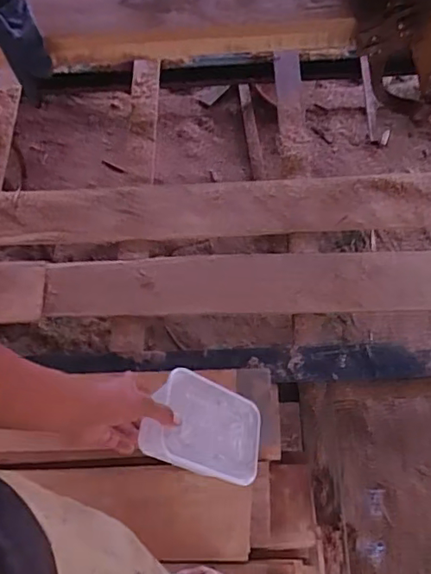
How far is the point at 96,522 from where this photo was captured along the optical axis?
606 mm

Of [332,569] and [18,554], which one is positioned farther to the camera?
[332,569]

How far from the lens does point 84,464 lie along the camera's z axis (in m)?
1.379

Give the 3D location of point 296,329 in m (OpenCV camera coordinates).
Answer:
(0.227, 0.118, 1.515)

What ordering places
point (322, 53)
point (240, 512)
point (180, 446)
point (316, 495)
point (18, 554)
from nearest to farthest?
point (18, 554) < point (180, 446) < point (240, 512) < point (316, 495) < point (322, 53)

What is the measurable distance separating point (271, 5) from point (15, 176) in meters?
1.743

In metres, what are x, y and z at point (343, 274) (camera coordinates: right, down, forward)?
(0.374, -0.038, 1.584)

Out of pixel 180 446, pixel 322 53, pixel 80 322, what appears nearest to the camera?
pixel 180 446

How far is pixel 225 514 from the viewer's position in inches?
50.23

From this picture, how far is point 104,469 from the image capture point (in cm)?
137.0

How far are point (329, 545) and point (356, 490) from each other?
0.942 meters

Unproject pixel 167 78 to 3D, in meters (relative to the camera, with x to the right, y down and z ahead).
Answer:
(-0.195, -0.850, 2.236)

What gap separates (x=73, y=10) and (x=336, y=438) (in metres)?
1.929

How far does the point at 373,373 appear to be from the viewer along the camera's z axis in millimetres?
1456

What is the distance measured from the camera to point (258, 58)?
206.2 cm

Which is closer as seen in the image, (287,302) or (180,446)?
(180,446)

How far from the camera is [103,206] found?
1.755m

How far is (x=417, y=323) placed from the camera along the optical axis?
2.545 metres

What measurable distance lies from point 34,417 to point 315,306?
3.497 feet

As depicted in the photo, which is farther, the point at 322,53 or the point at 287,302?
the point at 322,53

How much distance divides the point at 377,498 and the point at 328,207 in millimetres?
1289

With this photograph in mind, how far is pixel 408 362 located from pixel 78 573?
3.738ft

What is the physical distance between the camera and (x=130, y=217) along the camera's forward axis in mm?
1746
